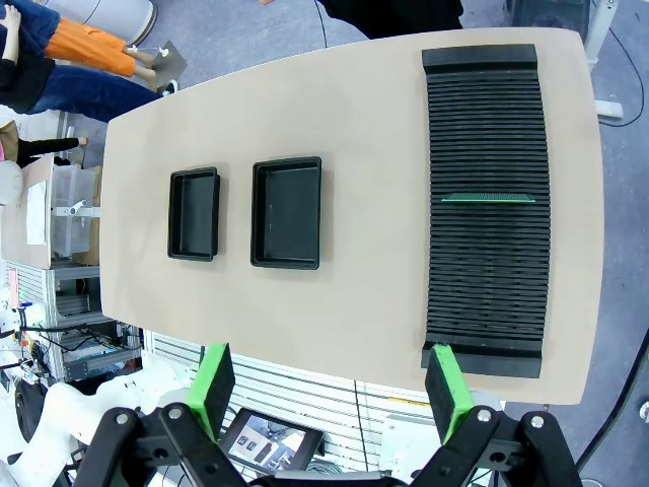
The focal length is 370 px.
Q: Tell me the distance from the viewpoint to point (510, 316). Measure in mm. Return JSON.
A: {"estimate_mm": 468}
Q: Tell me the distance from the viewpoint to point (462, 62). Measure in mm. Return JSON.
A: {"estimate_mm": 460}
Q: Tell me the distance from the viewpoint to point (402, 416). Measure in mm. Return JSON.
A: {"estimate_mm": 699}
